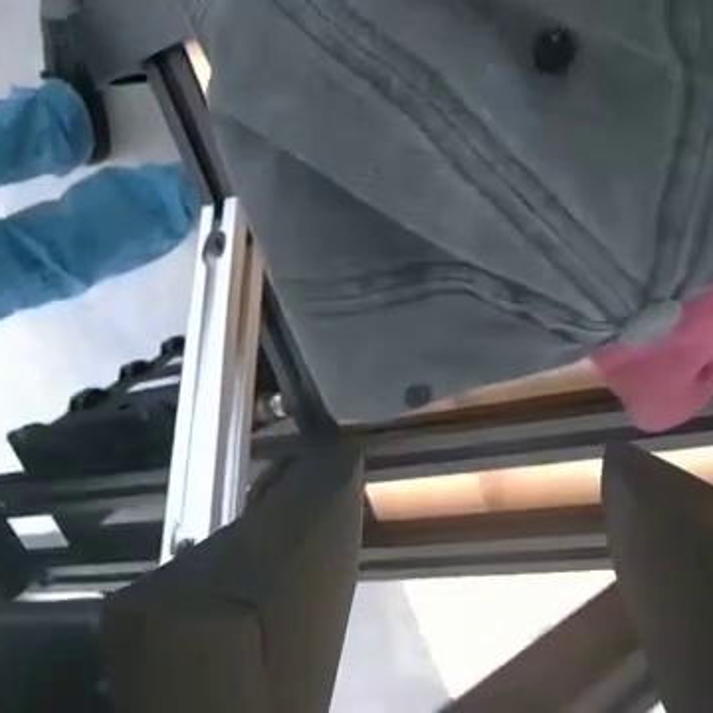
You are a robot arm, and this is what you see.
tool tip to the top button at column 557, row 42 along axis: 5.5 centimetres
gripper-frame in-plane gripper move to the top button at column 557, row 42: right: 1.7 centimetres, then up: 7.1 centimetres
